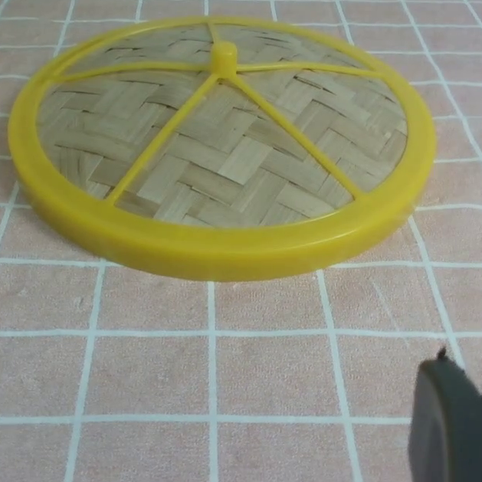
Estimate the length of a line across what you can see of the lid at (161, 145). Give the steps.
Actual size ≈ 21.3 cm
Opposite edges: (8, 138), (433, 160)
Size in pixels = √((433 − 8)² + (160 − 138)²) = 426 px
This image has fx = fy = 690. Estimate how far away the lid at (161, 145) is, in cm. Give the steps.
Depth = focal length × actual size ÷ size in pixels = 690 × 21.3 ÷ 426 = 34.5 cm
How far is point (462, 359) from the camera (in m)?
0.276
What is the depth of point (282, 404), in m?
0.259
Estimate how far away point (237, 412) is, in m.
0.256
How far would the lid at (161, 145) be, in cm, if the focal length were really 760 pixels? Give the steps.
Depth = focal length × actual size ÷ size in pixels = 760 × 21.3 ÷ 426 = 38.0 cm
